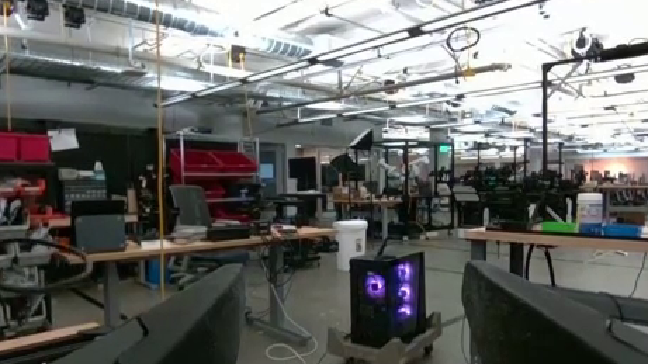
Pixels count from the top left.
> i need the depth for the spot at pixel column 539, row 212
80.0 in
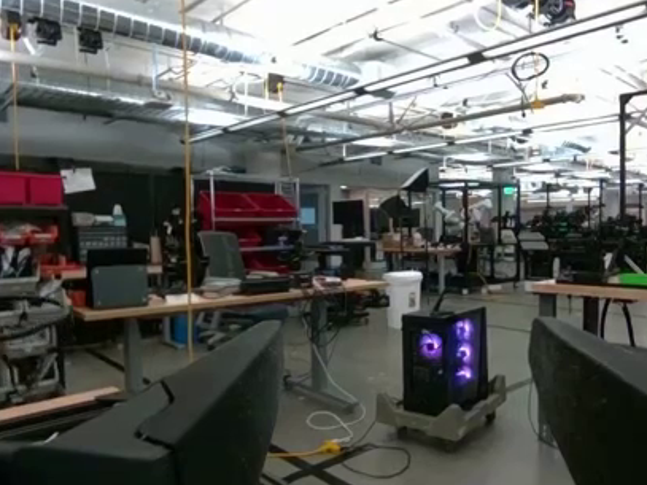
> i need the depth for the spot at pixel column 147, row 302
84.0 in
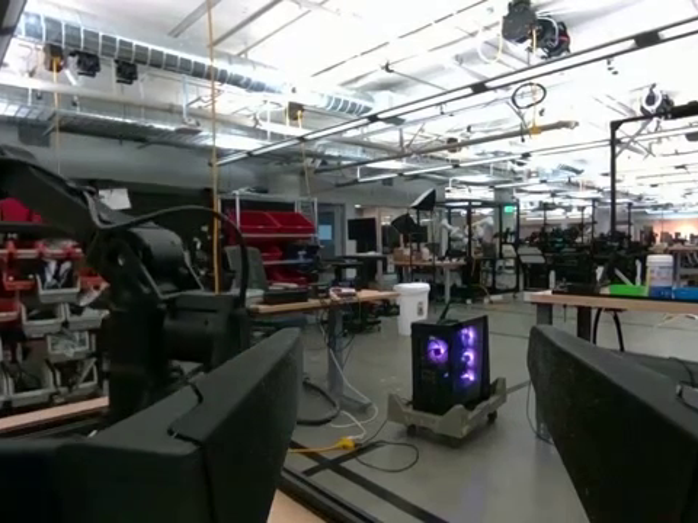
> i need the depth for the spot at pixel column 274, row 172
194.0 in
